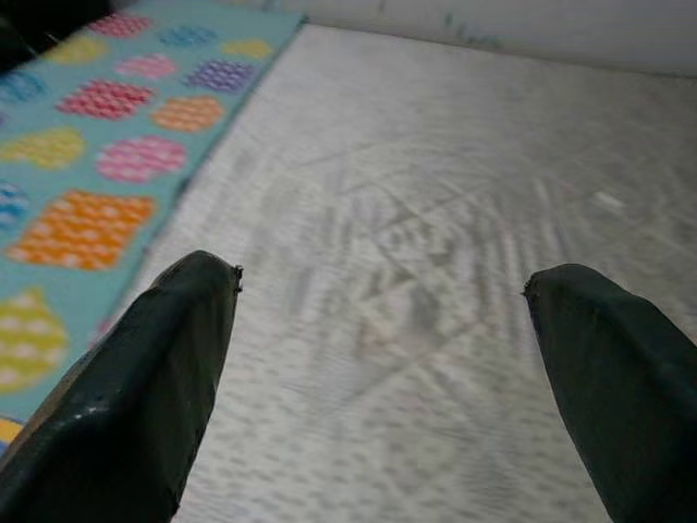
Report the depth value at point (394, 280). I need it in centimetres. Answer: 54.9 centimetres
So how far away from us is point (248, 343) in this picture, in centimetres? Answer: 46.6 centimetres
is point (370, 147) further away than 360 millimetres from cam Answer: Yes
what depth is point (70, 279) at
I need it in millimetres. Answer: 505 millimetres
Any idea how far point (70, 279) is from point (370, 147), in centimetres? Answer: 49.4 centimetres
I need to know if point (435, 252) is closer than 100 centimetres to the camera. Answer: Yes
